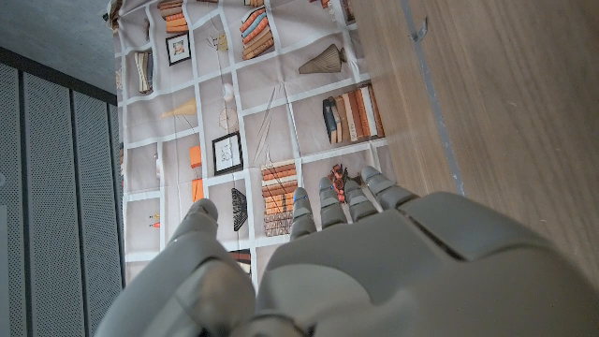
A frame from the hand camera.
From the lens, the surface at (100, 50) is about 43.5 in away.
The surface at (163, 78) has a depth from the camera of 28.9 in.
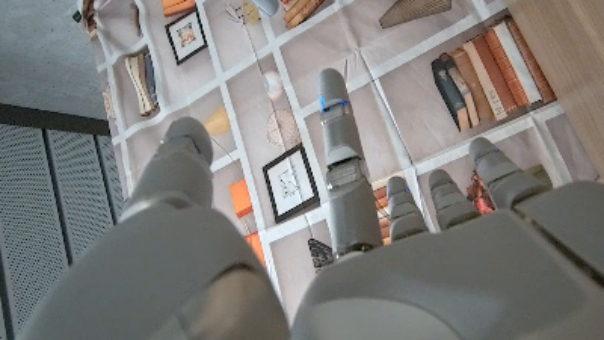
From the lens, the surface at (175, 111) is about 31.0 in away.
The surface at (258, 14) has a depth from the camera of 27.6 in.
